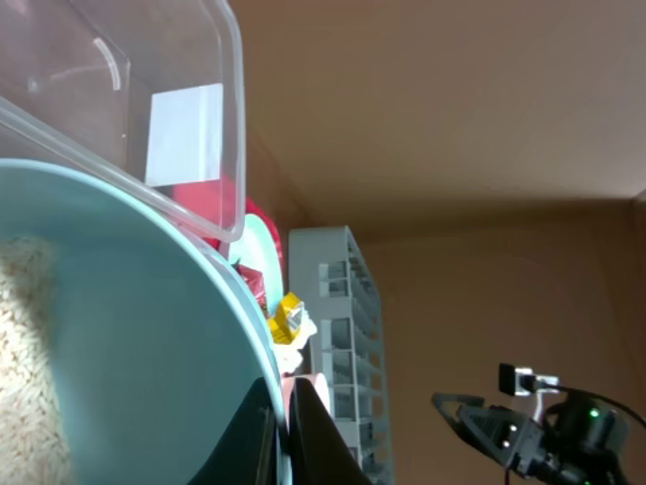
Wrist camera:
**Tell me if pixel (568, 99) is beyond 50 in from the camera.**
no

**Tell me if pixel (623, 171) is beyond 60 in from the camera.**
no

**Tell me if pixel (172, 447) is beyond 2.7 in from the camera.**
yes

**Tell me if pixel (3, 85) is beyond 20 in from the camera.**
no

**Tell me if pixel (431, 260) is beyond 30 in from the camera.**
yes

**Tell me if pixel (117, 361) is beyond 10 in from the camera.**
no

